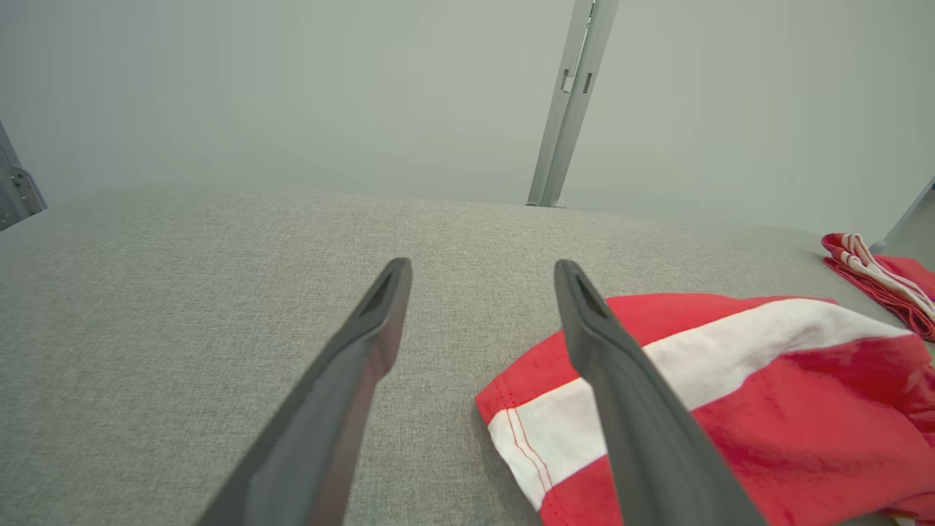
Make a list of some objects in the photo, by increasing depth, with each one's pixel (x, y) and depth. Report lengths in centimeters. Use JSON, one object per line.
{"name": "red and white cloth", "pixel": [822, 411], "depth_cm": 17.7}
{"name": "metal frame post", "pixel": [582, 56], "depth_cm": 63.2}

